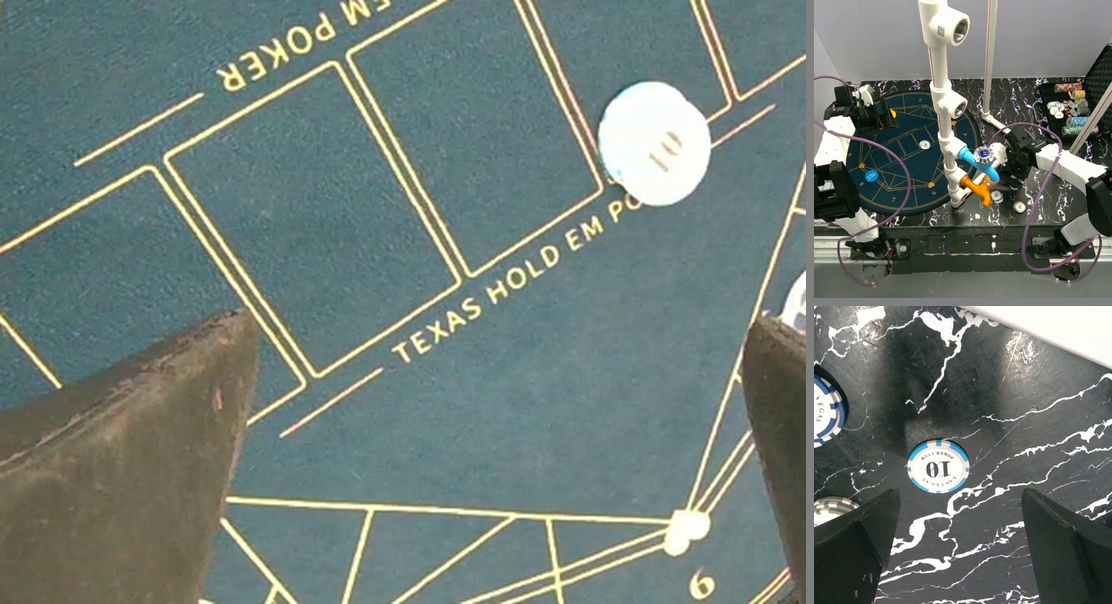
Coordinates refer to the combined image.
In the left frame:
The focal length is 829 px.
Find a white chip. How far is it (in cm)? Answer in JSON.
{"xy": [657, 144], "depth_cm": 31.0}
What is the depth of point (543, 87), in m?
0.29
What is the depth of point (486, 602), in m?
0.33
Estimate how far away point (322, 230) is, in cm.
26.8
